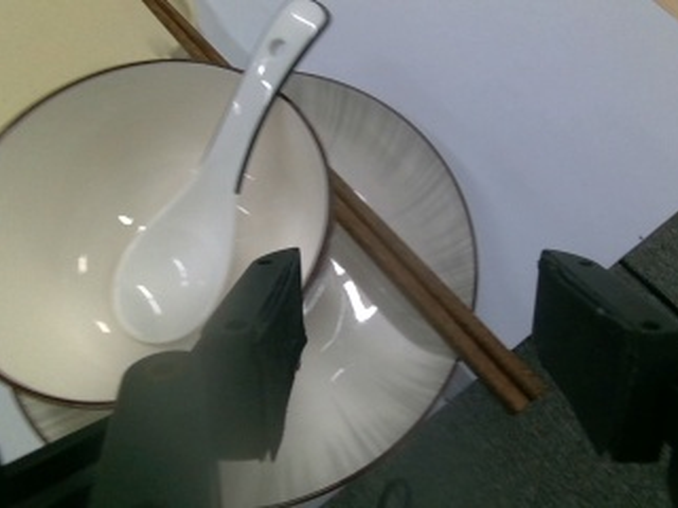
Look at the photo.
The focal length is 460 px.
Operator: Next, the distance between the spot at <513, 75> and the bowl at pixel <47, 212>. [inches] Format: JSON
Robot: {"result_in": 8.8}
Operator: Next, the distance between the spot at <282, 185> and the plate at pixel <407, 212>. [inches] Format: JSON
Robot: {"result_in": 2.2}
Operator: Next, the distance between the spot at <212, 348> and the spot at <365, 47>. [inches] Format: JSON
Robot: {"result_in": 8.8}
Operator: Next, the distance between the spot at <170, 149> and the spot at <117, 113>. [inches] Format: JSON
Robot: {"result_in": 0.8}
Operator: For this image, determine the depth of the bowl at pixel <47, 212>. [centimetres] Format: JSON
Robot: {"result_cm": 16.2}
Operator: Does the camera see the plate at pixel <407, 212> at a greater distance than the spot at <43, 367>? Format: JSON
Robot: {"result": true}
